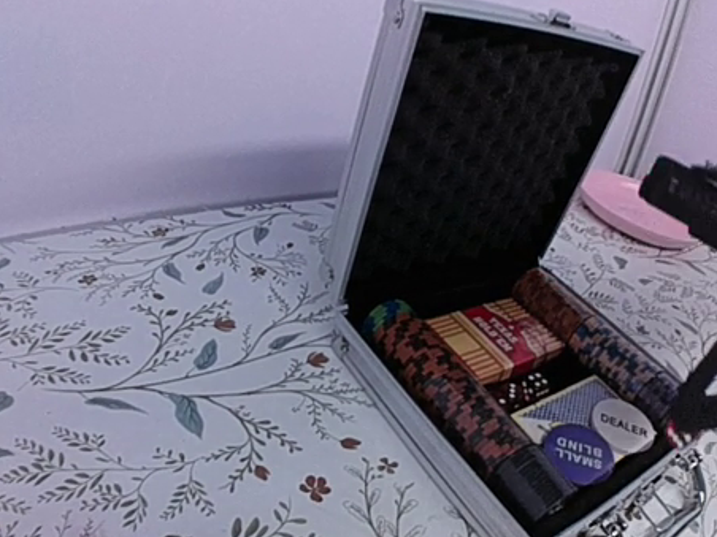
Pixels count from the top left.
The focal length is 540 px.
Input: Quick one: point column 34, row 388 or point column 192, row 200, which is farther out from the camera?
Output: point column 192, row 200
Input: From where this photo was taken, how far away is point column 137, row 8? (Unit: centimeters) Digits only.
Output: 41.6
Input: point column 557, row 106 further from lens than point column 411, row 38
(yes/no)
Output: Yes.
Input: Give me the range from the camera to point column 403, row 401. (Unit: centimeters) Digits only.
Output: 30.4
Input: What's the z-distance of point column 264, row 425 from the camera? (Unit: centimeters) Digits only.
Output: 31.1
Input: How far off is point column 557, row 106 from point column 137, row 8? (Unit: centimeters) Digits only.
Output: 36.0
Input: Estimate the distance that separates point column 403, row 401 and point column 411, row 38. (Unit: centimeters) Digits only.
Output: 19.7
